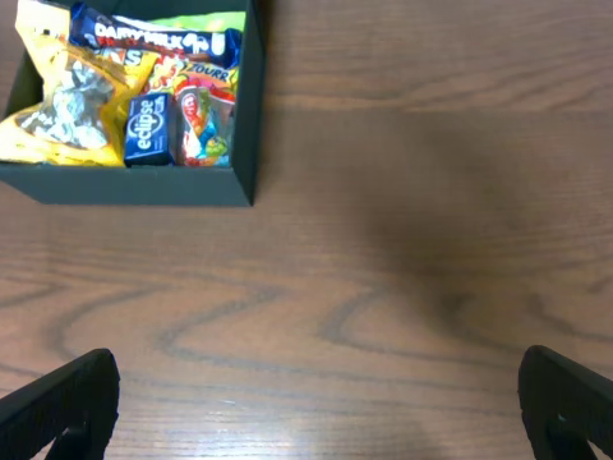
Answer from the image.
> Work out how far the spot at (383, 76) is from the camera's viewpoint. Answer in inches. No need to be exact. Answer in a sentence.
The spot at (383, 76) lies at roughly 17 in from the camera.
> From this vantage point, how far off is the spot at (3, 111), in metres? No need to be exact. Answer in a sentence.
Seen from the camera, the spot at (3, 111) lies at a depth of 0.43 m.
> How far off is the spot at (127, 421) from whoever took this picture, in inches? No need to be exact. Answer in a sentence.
The distance from the camera to the spot at (127, 421) is 13 in.
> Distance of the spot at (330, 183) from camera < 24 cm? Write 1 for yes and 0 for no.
0
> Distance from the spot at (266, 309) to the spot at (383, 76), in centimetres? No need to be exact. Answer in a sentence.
The spot at (266, 309) lies at a distance from the spot at (383, 76) of about 26 cm.
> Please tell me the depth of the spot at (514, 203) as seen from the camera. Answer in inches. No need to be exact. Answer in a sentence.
In this image, the depth of the spot at (514, 203) is roughly 14 in.
